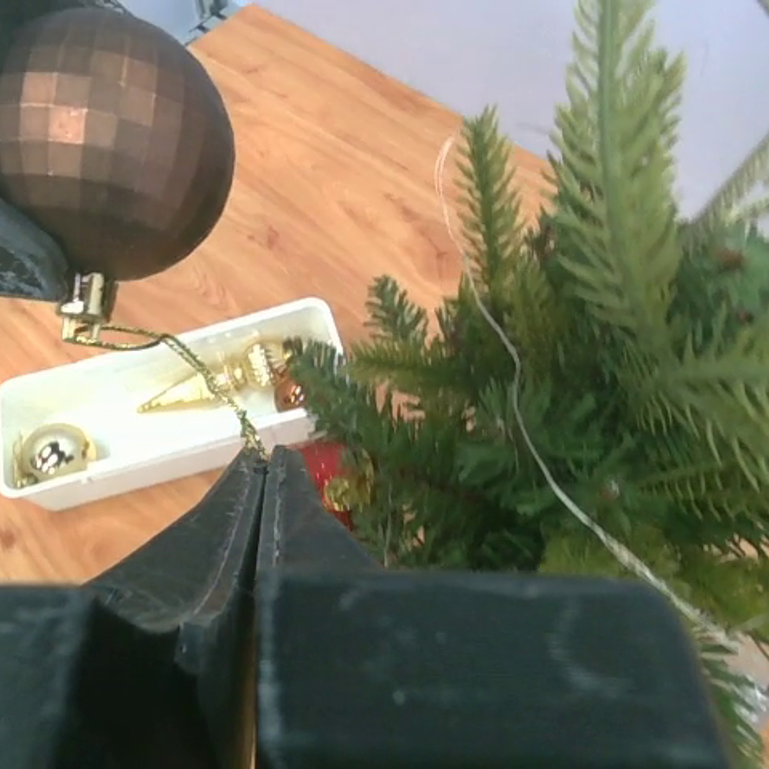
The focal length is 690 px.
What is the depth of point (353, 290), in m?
0.619
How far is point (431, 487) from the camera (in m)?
0.211
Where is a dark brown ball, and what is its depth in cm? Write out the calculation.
Pixel: (100, 135)
Edges: (11, 49), (207, 232)
Size in pixels = √((207 − 11)² + (232 − 49)²) = 268 px
Real size ≈ 4.3 cm
Depth = focal length × real size ÷ size in pixels = 690 × 4.3 ÷ 268 = 11.1 cm
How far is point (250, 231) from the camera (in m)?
0.666
